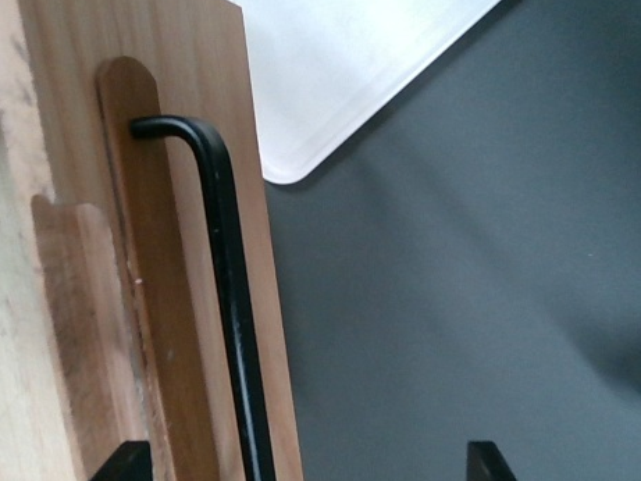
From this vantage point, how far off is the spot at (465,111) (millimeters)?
~398 mm.
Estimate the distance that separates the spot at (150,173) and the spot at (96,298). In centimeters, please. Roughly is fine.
~5 cm.
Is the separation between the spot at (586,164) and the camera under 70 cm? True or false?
True.
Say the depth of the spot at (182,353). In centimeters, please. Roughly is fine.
~21 cm.
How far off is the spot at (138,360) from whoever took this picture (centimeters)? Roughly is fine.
~19 cm.
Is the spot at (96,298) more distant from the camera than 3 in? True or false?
True.
